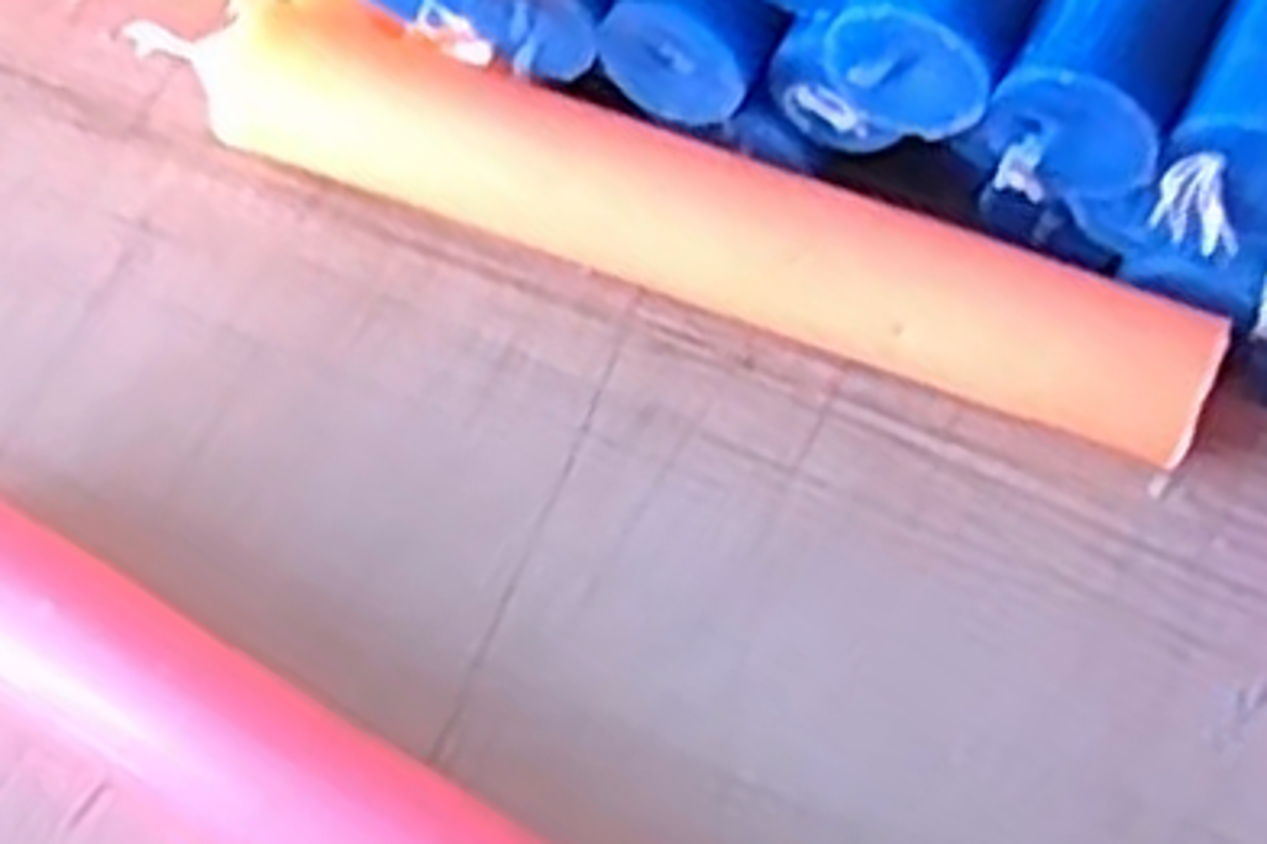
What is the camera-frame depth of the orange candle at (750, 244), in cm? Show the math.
Opposite edges: (136, 30), (1207, 403)
Actual span across the line of sight ~ 21.5 cm
Apparent span = sqrt((1207 - 136)**2 + (403 - 30)**2) = 1134 px
Focal length ~ 2080 px
Distance from the camera = focal length * actual span / apparent span = 2080 * 21.5 / 1134 = 39.4 cm
